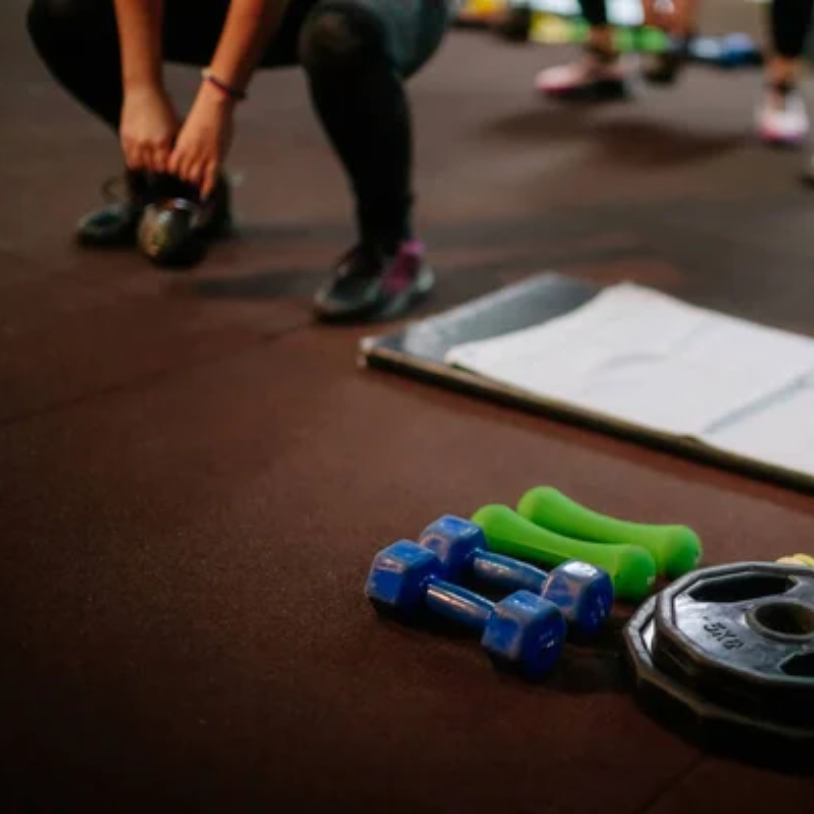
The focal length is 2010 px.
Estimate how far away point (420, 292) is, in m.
2.41
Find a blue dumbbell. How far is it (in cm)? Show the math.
Location: (499, 623)
Edge pixels: (373, 564), (560, 650)
Size in pixels = √((560 - 373)² + (650 - 564)²) = 206 px
Actual size ≈ 17.1 cm
Depth = focal length · actual size / size in pixels = 2010 · 17.1 / 206 = 166.8 cm
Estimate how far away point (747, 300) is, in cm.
249.2
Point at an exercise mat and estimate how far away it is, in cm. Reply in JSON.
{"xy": [770, 403], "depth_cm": 212.0}
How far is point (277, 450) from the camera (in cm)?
198.6
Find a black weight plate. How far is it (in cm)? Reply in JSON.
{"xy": [774, 727], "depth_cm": 156.6}
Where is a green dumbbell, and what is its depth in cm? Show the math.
Location: (613, 530)
Edge pixels: (519, 501), (699, 558)
Size in pixels = √((699 - 519)² + (558 - 501)²) = 189 px
Actual size ≈ 17.0 cm
Depth = focal length · actual size / size in pixels = 2010 · 17.0 / 189 = 180.8 cm
